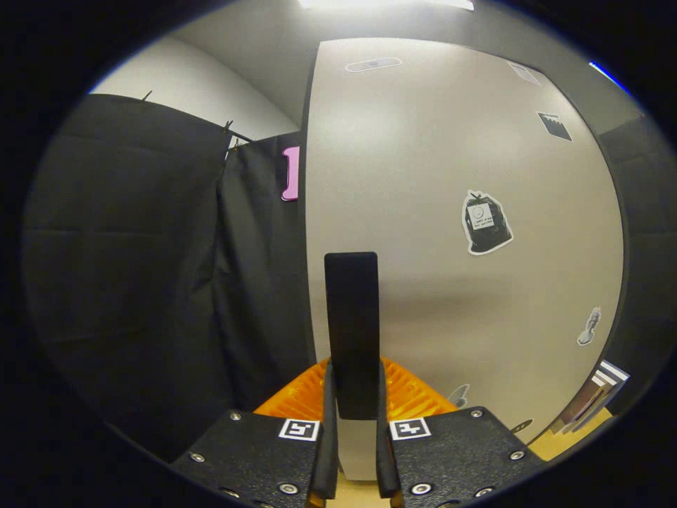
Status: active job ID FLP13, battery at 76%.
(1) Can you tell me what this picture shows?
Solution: A gripper with orange fingers holds a black rectangular object in front of a pale panel dotted with stickers, with dark fabric hanging to the left.
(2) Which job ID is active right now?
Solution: The active job ID is FLP13.
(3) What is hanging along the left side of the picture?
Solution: Black fabric curtains
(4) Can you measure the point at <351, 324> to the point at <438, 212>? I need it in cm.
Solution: 11.2
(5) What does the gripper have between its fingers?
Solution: A black rectangular object
